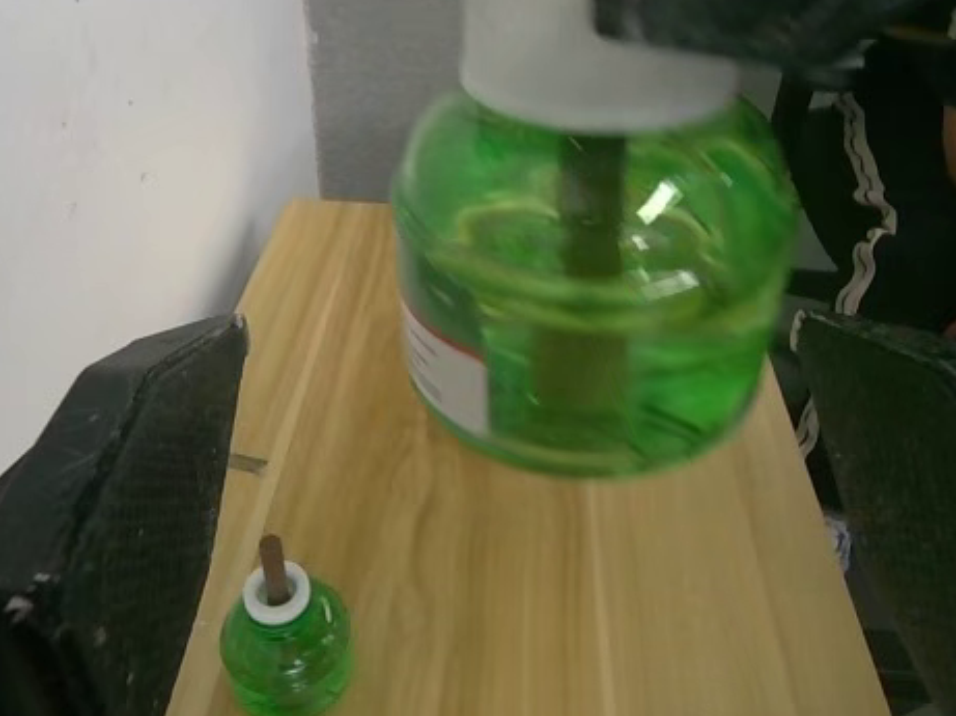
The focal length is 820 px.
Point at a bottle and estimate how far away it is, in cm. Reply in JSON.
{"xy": [285, 640], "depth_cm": 27.2}
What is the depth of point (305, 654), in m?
0.27
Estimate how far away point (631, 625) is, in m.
0.31
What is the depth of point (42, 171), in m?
0.34
